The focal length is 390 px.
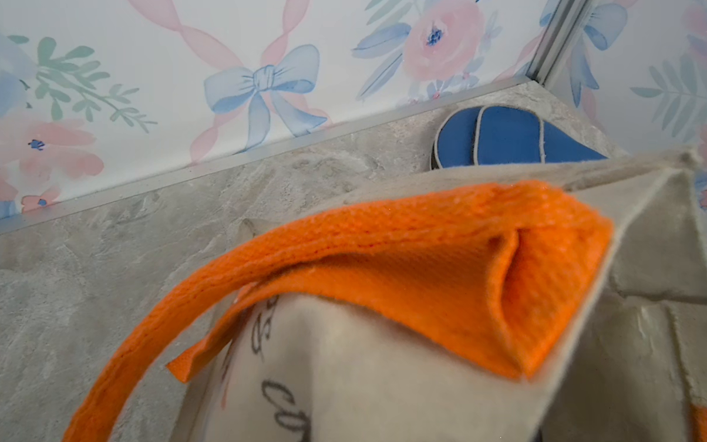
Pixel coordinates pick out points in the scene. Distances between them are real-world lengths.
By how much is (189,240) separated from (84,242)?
9.9cm

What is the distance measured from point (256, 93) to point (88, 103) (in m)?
0.170

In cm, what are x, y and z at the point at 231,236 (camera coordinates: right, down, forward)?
(-12.6, 1.4, 40.0)

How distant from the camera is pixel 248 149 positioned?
498 millimetres

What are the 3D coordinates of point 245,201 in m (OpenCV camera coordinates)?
(-0.121, -0.021, 0.430)

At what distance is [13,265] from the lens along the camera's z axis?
0.350 metres

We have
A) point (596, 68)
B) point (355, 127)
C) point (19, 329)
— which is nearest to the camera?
point (19, 329)

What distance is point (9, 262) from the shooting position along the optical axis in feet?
1.154

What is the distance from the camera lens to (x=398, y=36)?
50.1 centimetres

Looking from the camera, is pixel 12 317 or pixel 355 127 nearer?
pixel 12 317

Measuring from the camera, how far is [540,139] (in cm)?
49.2

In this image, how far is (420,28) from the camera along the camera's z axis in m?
0.511

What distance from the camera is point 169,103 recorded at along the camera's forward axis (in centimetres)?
40.5

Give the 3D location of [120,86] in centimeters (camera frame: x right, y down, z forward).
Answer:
(-22.9, -12.3, 36.7)

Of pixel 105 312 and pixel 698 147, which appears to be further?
pixel 698 147

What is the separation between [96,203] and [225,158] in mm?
146

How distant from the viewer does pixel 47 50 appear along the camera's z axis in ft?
1.042

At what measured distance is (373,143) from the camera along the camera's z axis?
1.685 ft

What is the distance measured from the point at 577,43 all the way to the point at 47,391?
79.5cm

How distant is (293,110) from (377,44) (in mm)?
133

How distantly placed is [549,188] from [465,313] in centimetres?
2.3

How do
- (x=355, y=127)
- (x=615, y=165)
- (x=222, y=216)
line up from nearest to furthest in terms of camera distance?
1. (x=615, y=165)
2. (x=222, y=216)
3. (x=355, y=127)

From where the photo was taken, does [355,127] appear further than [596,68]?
No
